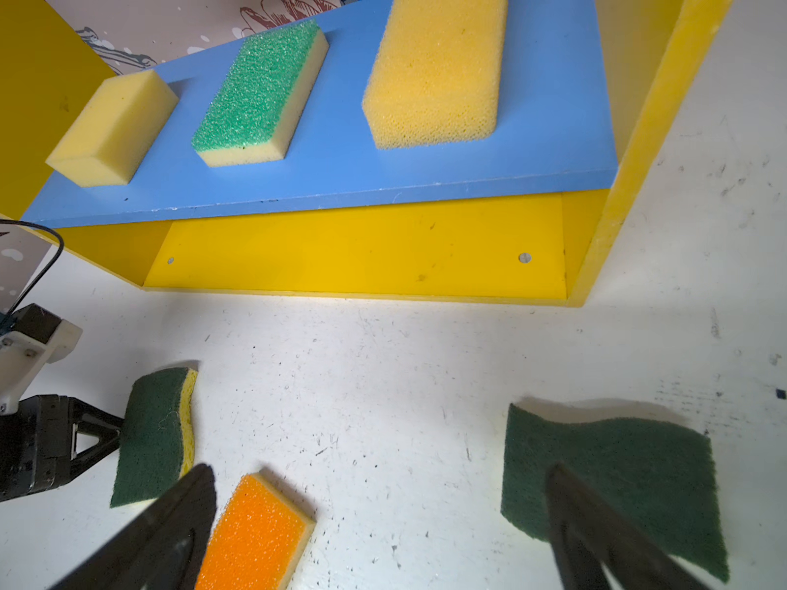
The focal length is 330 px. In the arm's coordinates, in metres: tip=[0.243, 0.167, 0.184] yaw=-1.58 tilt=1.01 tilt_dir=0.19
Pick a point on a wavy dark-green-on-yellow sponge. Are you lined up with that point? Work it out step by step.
Wavy dark-green-on-yellow sponge: pixel (156, 437)
Spot straight below the gripper: (451, 483)
Offset right in the picture ≈ -0.274 m
Offset up in the picture ≈ 0.038 m
Picture right, in the arm's axes = (cos(yaw), sin(yaw)) = (cos(-1.58), sin(-1.58)) = (-0.009, -1.000)
Picture up, in the arm's axes = (-sin(yaw), cos(yaw)) = (1.000, -0.009)
Move = offset right × picture right + offset up × picture up = -0.274 × (-0.009, -1.000) + 0.038 × (1.000, -0.009) = (0.040, 0.274) m
New position = tip + move = (0.243, 0.167) + (0.040, 0.274) = (0.283, 0.441) m
Length of the move = √(0.040² + 0.274²) = 0.277 m
Lined up (within 0.02 m)? 0.277 ≥ 0.02, so no
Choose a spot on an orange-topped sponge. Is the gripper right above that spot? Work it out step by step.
Orange-topped sponge: pixel (261, 533)
Spot straight below the gripper: (451, 483)
Offset right in the picture ≈ -0.142 m
Offset up in the picture ≈ -0.029 m
Picture right, in the arm's axes = (cos(yaw), sin(yaw)) = (cos(-1.58), sin(-1.58)) = (-0.009, -1.000)
Picture up, in the arm's axes = (-sin(yaw), cos(yaw)) = (1.000, -0.009)
Move = offset right × picture right + offset up × picture up = -0.142 × (-0.009, -1.000) + (-0.029) × (1.000, -0.009) = (-0.028, 0.142) m
New position = tip + move = (0.243, 0.167) + (-0.028, 0.142) = (0.215, 0.309) m
Length of the move = √((-0.028)² + 0.142²) = 0.145 m
Lined up (within 0.02 m)? 0.145 ≥ 0.02, so no
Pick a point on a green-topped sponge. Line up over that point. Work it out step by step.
Green-topped sponge: pixel (248, 126)
Spot straight below the gripper: (451, 483)
Offset right in the picture ≈ -0.091 m
Offset up in the picture ≈ 0.193 m
Picture right, in the arm's axes = (cos(yaw), sin(yaw)) = (cos(-1.58), sin(-1.58)) = (-0.009, -1.000)
Picture up, in the arm's axes = (-sin(yaw), cos(yaw)) = (1.000, -0.009)
Move = offset right × picture right + offset up × picture up = -0.091 × (-0.009, -1.000) + 0.193 × (1.000, -0.009) = (0.194, 0.089) m
New position = tip + move = (0.243, 0.167) + (0.194, 0.089) = (0.437, 0.256) m
Length of the move = √(0.194² + 0.089²) = 0.213 m
Lined up before moving (within 0.02 m)? 0.213 ≥ 0.02, so no
